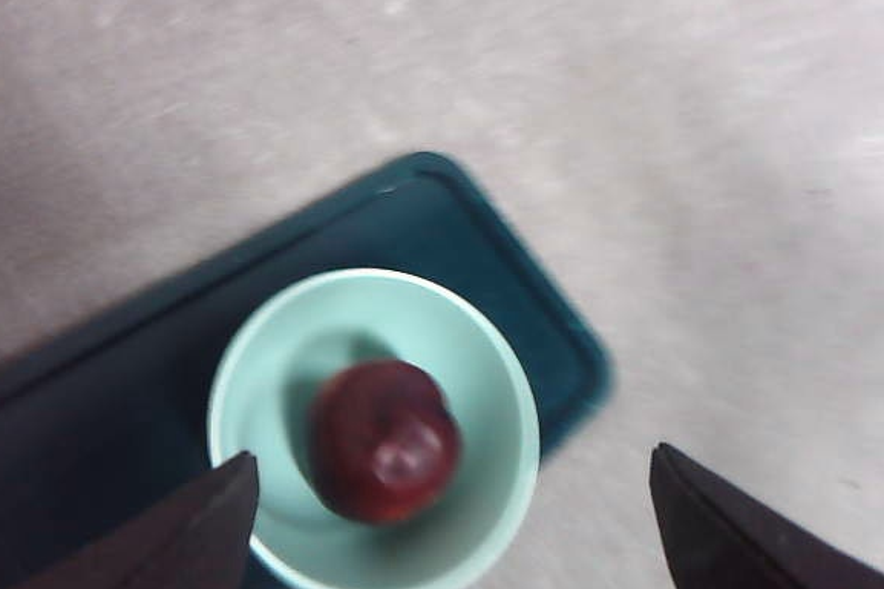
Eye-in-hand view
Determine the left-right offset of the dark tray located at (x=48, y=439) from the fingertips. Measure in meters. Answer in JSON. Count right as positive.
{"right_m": -0.156}
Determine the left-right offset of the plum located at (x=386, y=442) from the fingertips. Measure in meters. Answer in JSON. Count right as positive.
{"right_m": -0.027}
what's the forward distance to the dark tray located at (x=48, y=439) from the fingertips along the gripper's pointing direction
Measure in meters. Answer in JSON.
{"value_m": 0.125}
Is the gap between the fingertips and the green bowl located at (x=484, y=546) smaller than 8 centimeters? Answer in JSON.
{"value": false}
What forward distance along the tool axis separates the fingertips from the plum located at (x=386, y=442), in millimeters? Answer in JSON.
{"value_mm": 115}
